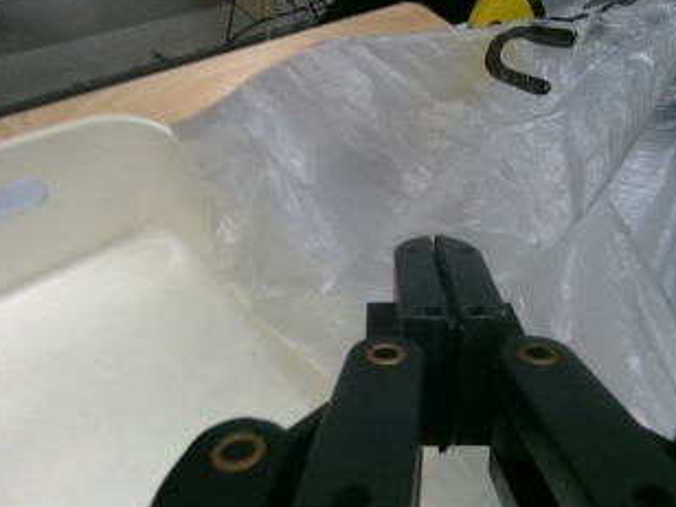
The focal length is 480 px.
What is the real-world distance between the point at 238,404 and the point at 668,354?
0.966 ft

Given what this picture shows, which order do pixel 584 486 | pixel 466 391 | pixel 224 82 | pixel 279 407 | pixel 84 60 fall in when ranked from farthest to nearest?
pixel 84 60 > pixel 224 82 > pixel 279 407 > pixel 466 391 > pixel 584 486

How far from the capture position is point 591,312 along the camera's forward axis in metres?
0.33

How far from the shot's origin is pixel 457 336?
0.261 feet

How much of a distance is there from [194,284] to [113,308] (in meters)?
0.05

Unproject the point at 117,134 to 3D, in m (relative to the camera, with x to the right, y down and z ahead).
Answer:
(-0.118, -0.064, 0.269)

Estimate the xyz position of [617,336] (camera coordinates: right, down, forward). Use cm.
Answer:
(20.0, 6.0, 32.1)

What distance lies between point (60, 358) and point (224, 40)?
148.0cm

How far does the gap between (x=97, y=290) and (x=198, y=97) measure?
23.2 cm

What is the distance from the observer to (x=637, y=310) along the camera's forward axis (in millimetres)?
335

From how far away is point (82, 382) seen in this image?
0.27 metres

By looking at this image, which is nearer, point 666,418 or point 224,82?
point 666,418

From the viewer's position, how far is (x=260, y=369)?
0.28 m

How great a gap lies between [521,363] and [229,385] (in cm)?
23.6

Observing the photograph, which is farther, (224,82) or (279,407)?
(224,82)

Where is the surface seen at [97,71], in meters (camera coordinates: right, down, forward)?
(-0.664, -0.508, 1.386)

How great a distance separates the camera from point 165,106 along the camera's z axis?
0.45 meters

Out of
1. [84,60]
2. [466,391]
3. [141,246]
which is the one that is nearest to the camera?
[466,391]

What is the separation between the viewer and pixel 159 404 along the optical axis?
269 mm

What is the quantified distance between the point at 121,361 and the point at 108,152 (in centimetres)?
11.7

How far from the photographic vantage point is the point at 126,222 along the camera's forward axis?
0.32 m

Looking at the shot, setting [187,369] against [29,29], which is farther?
[29,29]

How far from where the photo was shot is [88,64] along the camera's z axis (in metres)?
1.40
